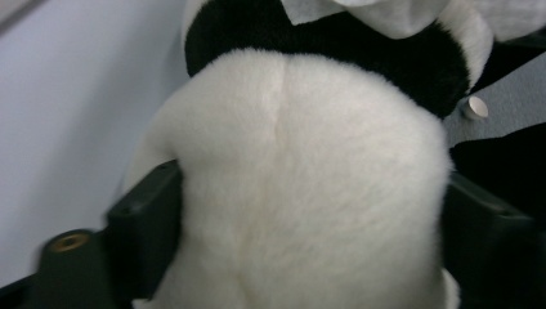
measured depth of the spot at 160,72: 19 cm
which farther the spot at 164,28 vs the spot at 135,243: the spot at 164,28
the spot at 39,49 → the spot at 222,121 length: 17 cm
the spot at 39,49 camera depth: 17 cm
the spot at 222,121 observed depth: 8 cm
